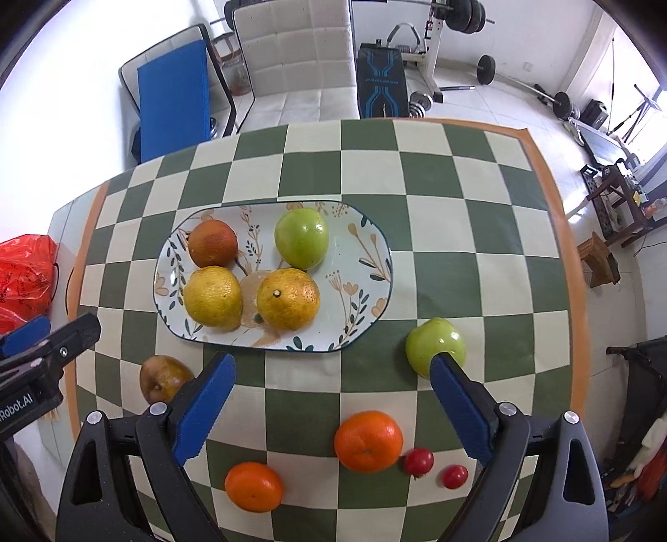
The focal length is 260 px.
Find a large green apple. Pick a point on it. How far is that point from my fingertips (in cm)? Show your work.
Where the fingertips would meet: at (333, 354), depth: about 12.9 cm
Large green apple: at (302, 237), depth: about 22.8 cm
Ahead = object depth - fingertip depth = 22.8 - 12.9 = 9.9 cm
Right of the fingertips: about -2.8 cm
Down from the fingertips: about -7.7 cm
Straight-line distance = sqrt(ahead^2 + right^2 + down^2) = sqrt(9.9^2 + (-2.8)^2 + (-7.7)^2) = 12.9 cm
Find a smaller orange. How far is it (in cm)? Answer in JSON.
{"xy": [254, 485], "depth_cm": 18.3}
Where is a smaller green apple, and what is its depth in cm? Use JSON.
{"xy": [435, 344], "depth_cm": 20.6}
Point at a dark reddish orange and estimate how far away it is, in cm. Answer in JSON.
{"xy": [212, 243], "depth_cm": 23.3}
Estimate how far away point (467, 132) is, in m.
0.312
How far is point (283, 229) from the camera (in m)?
0.231
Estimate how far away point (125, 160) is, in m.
0.680
